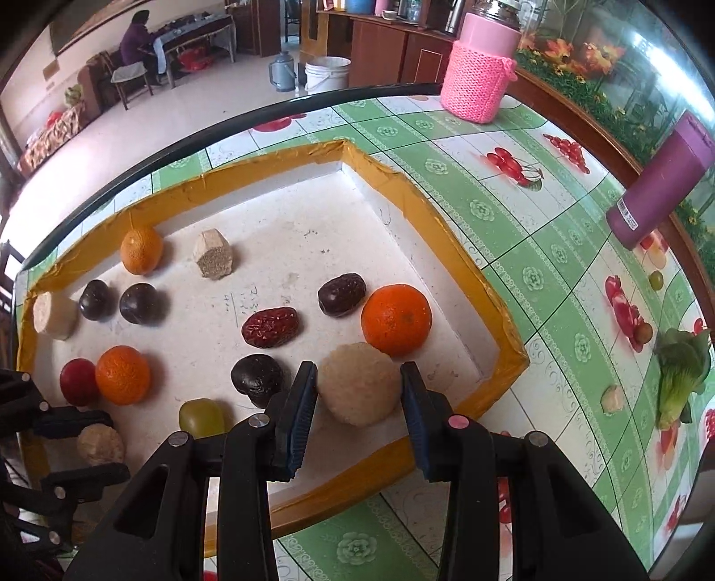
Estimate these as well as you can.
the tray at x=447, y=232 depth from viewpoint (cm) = 13
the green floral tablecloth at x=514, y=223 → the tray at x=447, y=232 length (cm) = 12
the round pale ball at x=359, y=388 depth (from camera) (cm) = 10
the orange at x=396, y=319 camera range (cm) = 12
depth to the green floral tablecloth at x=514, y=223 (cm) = 20
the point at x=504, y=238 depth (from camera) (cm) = 19
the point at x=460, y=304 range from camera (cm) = 14
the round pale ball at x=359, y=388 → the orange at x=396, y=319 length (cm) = 4
